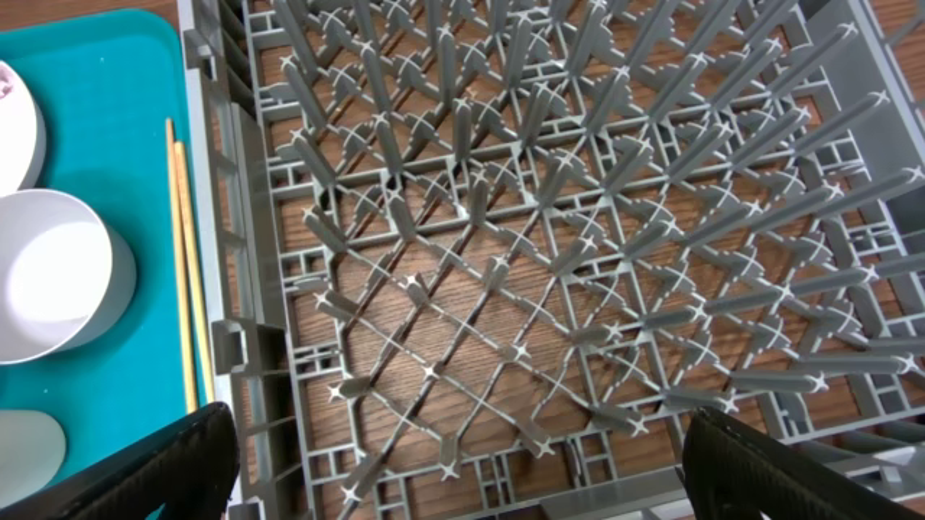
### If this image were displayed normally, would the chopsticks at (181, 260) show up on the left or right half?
Left.

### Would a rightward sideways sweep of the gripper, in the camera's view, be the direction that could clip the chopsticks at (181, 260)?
No.

